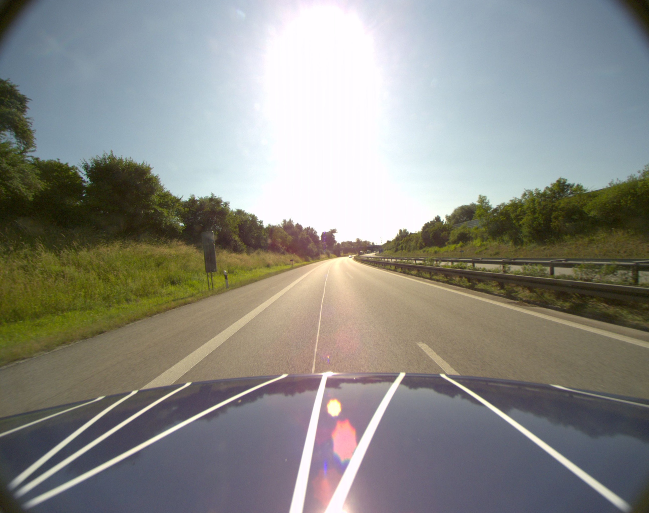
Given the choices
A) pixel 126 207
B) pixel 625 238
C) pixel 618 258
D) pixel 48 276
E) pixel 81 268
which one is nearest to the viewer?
pixel 48 276

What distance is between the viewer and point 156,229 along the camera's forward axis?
19403mm

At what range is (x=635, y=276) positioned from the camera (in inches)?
212

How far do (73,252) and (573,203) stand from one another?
41329 millimetres

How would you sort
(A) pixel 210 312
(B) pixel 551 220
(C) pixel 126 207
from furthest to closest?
(B) pixel 551 220 → (C) pixel 126 207 → (A) pixel 210 312

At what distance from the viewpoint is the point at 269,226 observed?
4834 cm

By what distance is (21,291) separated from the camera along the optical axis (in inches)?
279

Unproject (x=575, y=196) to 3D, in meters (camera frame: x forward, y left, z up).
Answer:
(26.24, -28.74, 7.17)

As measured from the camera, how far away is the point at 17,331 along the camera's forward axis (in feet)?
20.1

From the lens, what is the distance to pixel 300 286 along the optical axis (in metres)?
12.7

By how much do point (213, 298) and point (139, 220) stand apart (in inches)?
440

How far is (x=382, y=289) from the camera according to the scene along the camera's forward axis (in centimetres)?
1121

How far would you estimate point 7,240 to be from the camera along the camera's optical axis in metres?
9.43

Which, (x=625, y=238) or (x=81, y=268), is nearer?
(x=81, y=268)

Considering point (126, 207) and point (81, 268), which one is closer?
point (81, 268)

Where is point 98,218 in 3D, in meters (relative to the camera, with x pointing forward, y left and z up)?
(13.91, 13.86, 2.50)

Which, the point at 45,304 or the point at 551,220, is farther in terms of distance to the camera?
the point at 551,220

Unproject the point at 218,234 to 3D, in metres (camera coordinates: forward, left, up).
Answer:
(28.78, 13.51, 3.14)

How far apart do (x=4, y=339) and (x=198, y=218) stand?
69.6 ft

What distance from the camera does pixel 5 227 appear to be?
10.2 metres

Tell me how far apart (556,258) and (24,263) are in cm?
3680

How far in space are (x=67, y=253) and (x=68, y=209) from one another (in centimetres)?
336

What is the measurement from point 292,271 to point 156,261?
14024 mm
